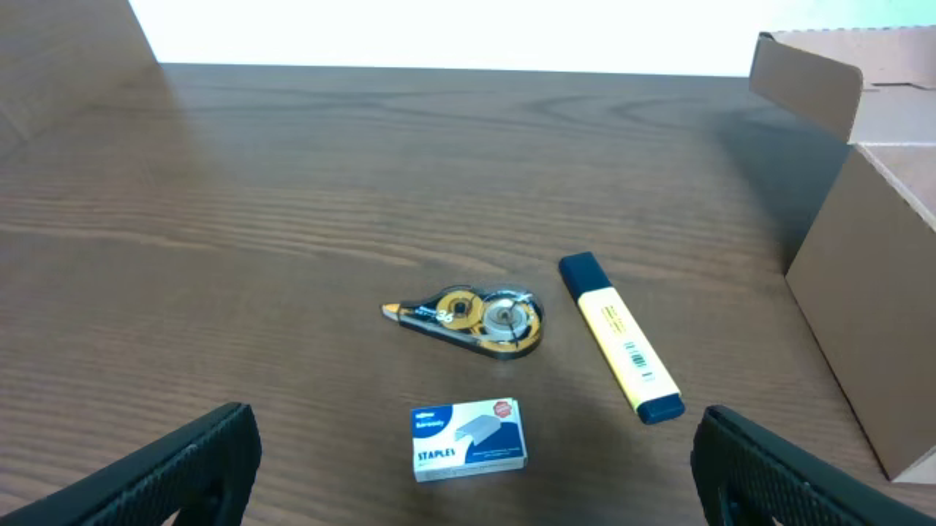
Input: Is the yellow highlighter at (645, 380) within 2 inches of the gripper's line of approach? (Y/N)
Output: N
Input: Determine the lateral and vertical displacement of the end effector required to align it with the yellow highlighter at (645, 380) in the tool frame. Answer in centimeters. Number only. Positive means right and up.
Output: (8.9, -8.8)
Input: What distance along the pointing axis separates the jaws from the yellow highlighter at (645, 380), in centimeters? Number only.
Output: 12.1
